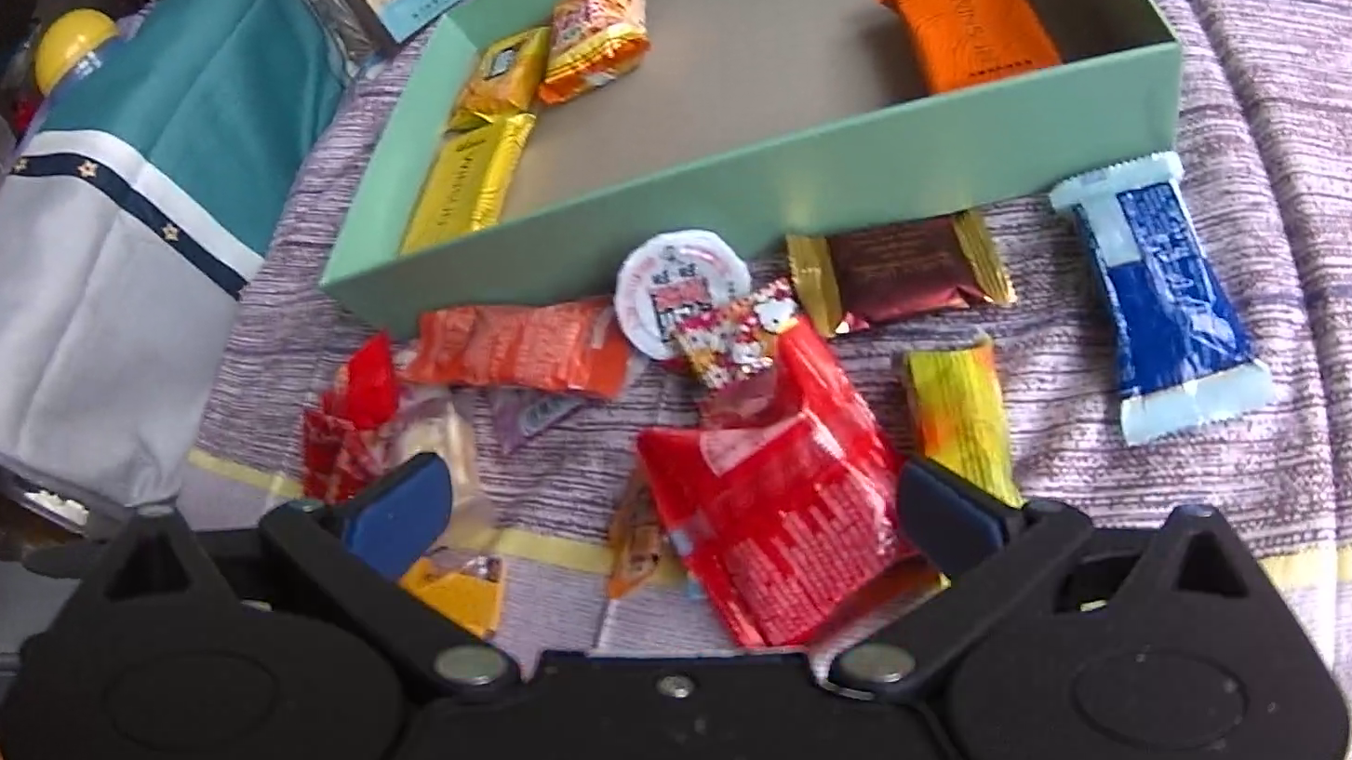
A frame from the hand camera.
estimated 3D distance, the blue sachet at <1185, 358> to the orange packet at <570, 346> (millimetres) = 221
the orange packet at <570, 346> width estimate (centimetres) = 3.4
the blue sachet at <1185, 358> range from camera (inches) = 6.4
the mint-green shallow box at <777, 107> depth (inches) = 12.3
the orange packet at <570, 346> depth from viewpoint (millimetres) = 272
